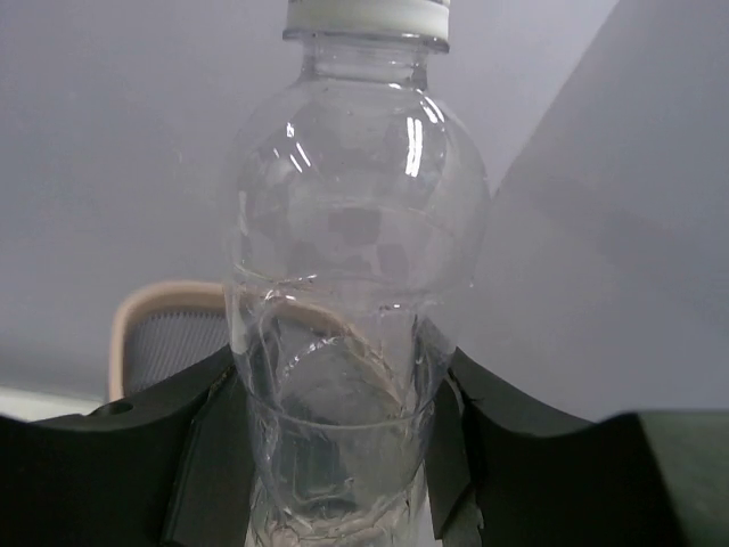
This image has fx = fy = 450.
Q1. distance from camera to the surface at [220, 217] in m?
A1. 0.575 m

Q2. In terms of depth, which comes first from the camera: the surface at [452, 505] or the surface at [160, 263]?
A2. The surface at [452, 505]

Q3. Work out how far the surface at [54, 252] is from the camera's viewpoint. In m, please.
A3. 0.548 m

Q4. Give me the range from the camera to the surface at [508, 119]. In m, please.
A4. 0.610 m

Q5. nearer the camera? the surface at [251, 439] or the surface at [206, 262]
A5. The surface at [251, 439]

Q6. The surface at [160, 263] from the surface at [452, 505], distance in m?
A6. 0.585 m

Q7. Say how far the surface at [220, 217] is from the surface at [508, 119]. In m, please.
A7. 0.410 m

